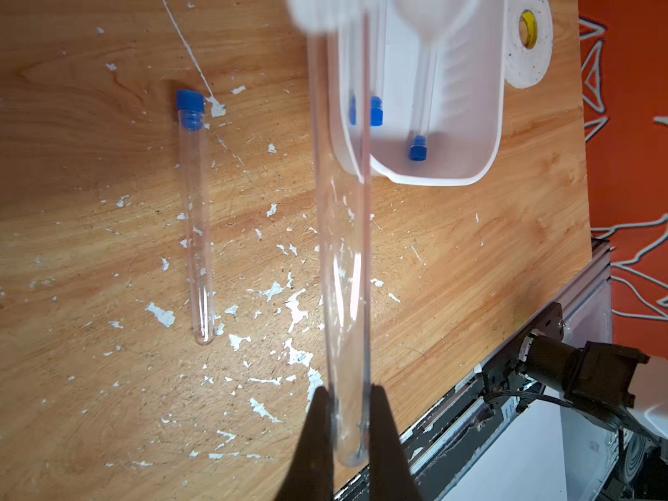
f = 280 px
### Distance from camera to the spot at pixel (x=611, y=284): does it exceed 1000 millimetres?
no

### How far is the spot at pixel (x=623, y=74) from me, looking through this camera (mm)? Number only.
424

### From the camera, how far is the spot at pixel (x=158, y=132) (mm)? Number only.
190

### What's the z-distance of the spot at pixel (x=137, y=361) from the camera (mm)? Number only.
202

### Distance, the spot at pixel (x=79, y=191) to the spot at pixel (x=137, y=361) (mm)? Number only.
108

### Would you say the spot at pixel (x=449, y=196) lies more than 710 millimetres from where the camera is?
no

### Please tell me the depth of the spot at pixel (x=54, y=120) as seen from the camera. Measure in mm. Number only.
169

